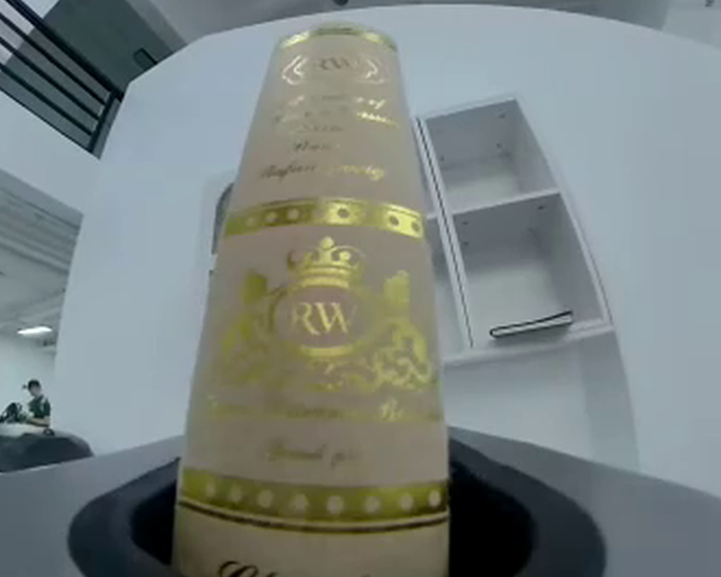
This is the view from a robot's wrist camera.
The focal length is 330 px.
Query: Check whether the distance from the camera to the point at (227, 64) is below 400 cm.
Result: Yes
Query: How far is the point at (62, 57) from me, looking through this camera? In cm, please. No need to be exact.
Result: 169
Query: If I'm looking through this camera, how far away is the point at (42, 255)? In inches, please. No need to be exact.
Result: 76
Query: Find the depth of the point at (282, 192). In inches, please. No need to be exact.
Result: 3
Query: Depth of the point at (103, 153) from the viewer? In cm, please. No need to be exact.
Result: 187
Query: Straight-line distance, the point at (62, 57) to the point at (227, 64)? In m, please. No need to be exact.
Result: 1.64
